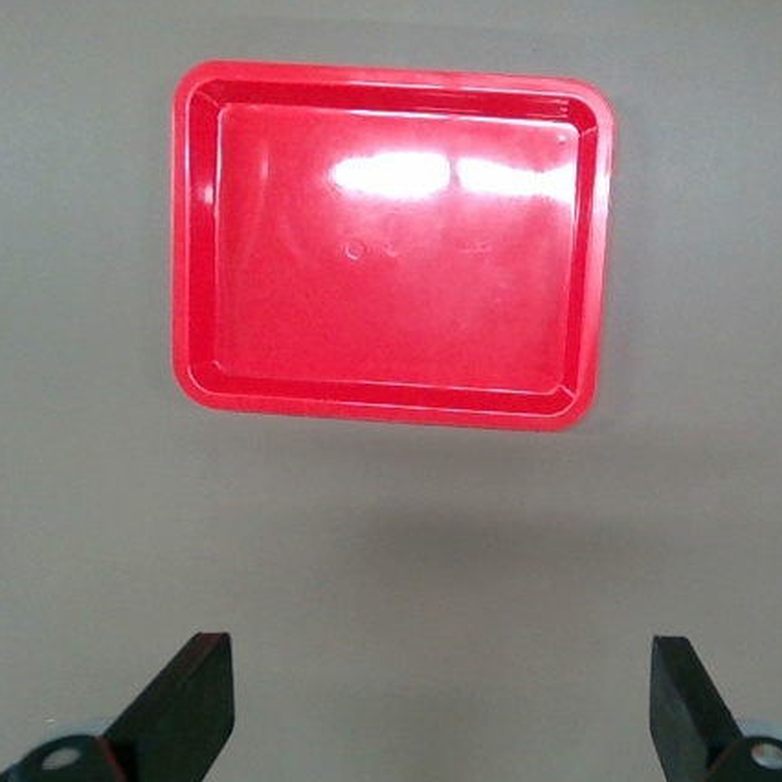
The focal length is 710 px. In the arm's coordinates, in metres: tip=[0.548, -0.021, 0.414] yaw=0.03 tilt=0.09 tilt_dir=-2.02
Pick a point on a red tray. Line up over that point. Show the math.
Red tray: at (391, 232)
Where the gripper would land: (497, 372)
Error right in the picture ≈ -0.083 m
Error up in the picture ≈ 0.114 m
Picture right, in the arm's axes = (cos(yaw), sin(yaw)) = (cos(0.03), sin(0.03)) = (1.000, 0.030)
Picture up, in the arm's axes = (-sin(yaw), cos(yaw)) = (-0.030, 1.000)
Move = error right × picture right + error up × picture up = -0.083 × (1.000, 0.030) + 0.114 × (-0.030, 1.000) = (-0.086, 0.112) m
New position = tip + move = (0.548, -0.021) + (-0.086, 0.112) = (0.462, 0.091) m
Distance to move = √((-0.086)² + 0.112²) = 0.141 m
Lined up before the move (within 0.02 m)? 0.141 ≥ 0.02, so no
